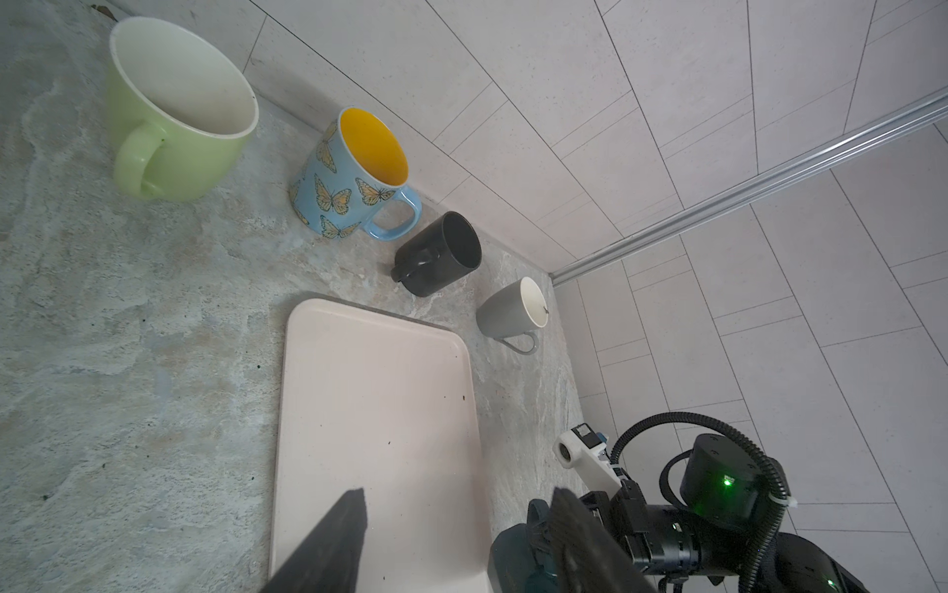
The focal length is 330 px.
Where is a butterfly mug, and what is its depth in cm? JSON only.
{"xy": [353, 176], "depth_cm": 32.1}
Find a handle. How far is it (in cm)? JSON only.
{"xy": [139, 147], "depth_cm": 20.4}
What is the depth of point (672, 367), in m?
0.747
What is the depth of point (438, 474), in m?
0.410
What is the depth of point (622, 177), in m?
0.640
